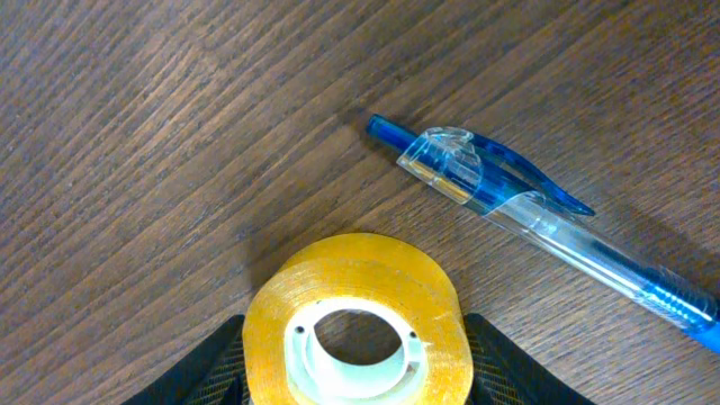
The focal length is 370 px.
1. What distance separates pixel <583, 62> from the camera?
82 mm
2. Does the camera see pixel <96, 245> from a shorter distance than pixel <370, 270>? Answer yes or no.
no
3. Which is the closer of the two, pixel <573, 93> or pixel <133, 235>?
pixel <573, 93>
